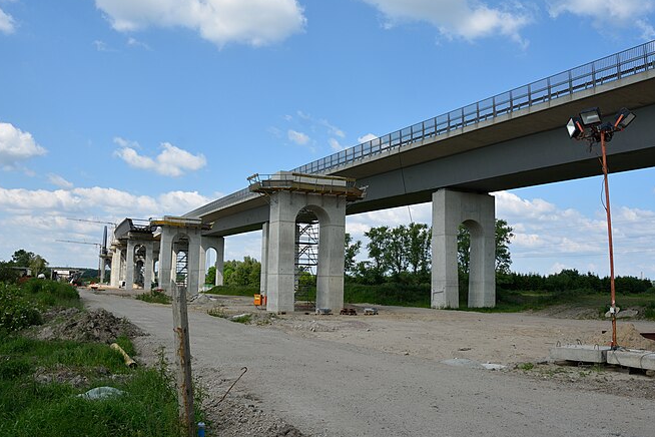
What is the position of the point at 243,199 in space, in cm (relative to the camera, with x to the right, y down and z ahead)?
(-862, -192, 5928)

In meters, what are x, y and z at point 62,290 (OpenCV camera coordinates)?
(-19.93, 5.38, 43.66)

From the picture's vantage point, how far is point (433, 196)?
1532 inches

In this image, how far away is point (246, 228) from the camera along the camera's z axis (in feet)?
251

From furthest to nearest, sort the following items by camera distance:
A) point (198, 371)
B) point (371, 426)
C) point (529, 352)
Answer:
point (529, 352), point (198, 371), point (371, 426)

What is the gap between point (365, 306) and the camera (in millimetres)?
44542

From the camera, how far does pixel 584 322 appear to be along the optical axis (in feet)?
94.3

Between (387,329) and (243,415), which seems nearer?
(243,415)

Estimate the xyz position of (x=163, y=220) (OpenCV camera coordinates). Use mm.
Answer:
(-17991, 155, 63356)

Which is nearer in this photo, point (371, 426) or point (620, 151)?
point (371, 426)

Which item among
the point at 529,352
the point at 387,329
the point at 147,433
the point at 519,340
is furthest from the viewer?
the point at 387,329

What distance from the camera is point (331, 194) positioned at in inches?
1376

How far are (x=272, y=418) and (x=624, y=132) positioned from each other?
23903 millimetres

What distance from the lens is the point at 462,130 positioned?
106 feet

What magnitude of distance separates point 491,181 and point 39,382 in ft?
98.9

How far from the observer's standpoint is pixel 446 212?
37.8 meters

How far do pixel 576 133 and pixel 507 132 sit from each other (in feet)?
57.8

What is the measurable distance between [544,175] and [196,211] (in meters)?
53.9

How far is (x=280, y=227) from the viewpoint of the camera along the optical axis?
34.1 metres

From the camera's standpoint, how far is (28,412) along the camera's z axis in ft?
23.3

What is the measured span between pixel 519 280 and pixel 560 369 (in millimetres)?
54060

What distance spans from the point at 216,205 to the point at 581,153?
48161 mm
